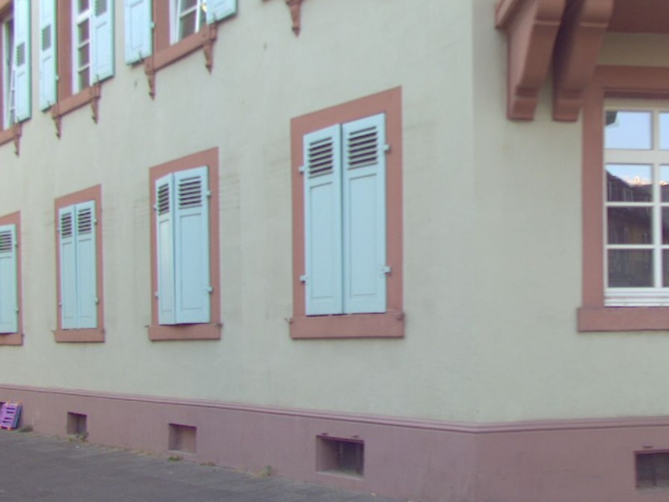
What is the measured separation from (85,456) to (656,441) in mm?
6902

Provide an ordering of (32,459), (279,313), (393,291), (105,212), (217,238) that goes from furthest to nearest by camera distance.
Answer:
1. (105,212)
2. (32,459)
3. (217,238)
4. (279,313)
5. (393,291)

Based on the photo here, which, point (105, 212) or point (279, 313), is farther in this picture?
point (105, 212)

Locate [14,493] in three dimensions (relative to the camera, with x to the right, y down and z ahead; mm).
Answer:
(-4816, 3577, 12130)

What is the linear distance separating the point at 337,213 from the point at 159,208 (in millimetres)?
3039

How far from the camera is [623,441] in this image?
5.50m

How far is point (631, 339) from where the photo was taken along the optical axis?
564cm

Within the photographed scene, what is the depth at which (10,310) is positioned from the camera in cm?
1245

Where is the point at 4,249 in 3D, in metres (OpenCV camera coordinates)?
(-5.00, 0.01, 12.59)

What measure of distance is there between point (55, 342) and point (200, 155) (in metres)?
4.19

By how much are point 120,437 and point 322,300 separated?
159 inches

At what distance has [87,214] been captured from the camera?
34.6ft

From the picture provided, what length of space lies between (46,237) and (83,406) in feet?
8.49

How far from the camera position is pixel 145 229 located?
372 inches

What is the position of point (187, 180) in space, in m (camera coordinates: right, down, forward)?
(-1.53, -0.72, 8.63)

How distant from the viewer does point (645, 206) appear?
5935mm

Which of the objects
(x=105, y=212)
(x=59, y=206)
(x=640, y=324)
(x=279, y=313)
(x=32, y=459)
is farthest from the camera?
(x=59, y=206)

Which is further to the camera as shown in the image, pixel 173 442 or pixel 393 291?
pixel 173 442

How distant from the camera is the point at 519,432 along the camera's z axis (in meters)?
5.49

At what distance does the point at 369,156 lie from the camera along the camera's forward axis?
6629 millimetres

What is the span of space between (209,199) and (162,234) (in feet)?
3.04

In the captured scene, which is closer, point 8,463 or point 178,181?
point 178,181

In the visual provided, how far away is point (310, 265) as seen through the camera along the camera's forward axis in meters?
7.12
